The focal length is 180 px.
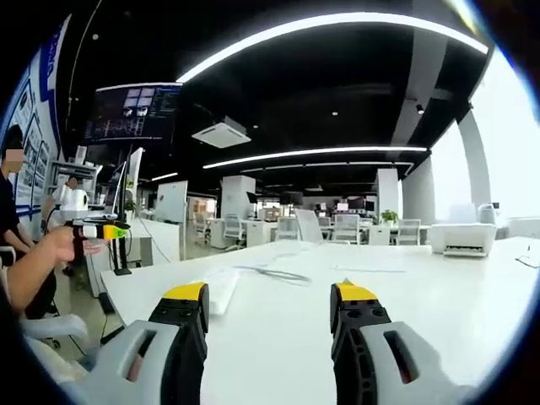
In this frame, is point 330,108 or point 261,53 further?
point 330,108

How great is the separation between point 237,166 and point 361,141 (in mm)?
3657

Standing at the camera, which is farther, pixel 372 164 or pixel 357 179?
pixel 357 179

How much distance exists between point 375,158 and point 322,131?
235.2 centimetres

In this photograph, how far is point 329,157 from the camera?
191.51 inches

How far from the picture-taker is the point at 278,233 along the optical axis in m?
3.87

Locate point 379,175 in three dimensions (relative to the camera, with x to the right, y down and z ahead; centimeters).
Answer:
(371.2, -102.8, 512.7)

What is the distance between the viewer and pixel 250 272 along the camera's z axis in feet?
1.76

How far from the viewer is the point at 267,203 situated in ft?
19.04

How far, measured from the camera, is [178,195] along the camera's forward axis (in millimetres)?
2388

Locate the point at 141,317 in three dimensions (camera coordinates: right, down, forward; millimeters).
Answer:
(-212, 186, 191)

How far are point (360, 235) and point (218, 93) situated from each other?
3.69 metres

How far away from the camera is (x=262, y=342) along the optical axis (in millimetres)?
195

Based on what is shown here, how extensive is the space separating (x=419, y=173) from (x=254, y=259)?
19.523ft

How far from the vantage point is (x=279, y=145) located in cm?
457.3

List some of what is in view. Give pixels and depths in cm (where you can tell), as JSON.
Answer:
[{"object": "power strip", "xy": [219, 288], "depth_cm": 30.7}, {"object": "cable", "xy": [270, 274]}]

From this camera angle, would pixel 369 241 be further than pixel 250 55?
Yes

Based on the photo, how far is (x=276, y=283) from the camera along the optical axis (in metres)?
0.45
